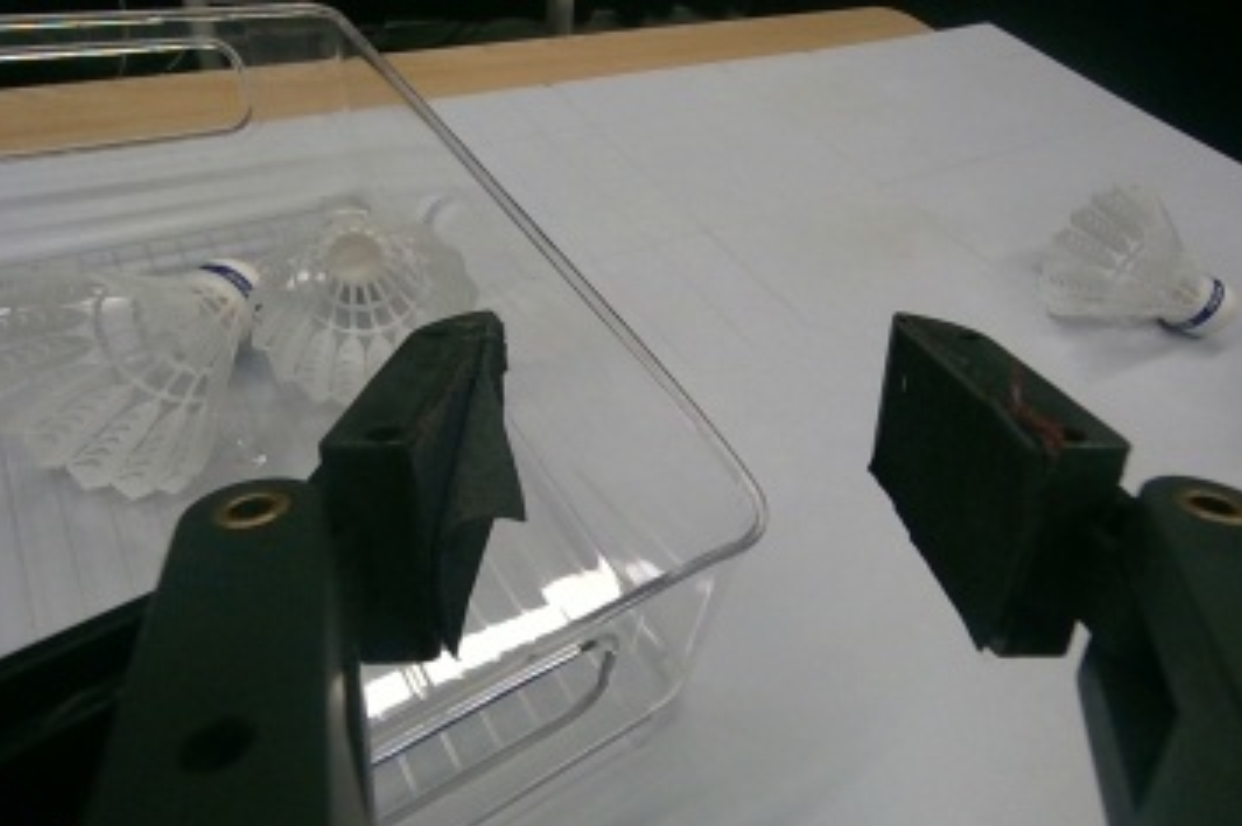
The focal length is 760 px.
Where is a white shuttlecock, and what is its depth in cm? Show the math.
Pixel: (1121, 274)
Endpoints: (1135, 316), (1152, 195)
Size in pixels = √((1152 - 1135)² + (316 - 195)²) = 122 px
Actual size ≈ 5.2 cm
Distance = focal length · actual size / size in pixels = 760 · 5.2 / 122 = 32.4 cm
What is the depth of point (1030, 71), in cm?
55.9
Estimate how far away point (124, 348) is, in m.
0.23
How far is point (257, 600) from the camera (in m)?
0.06
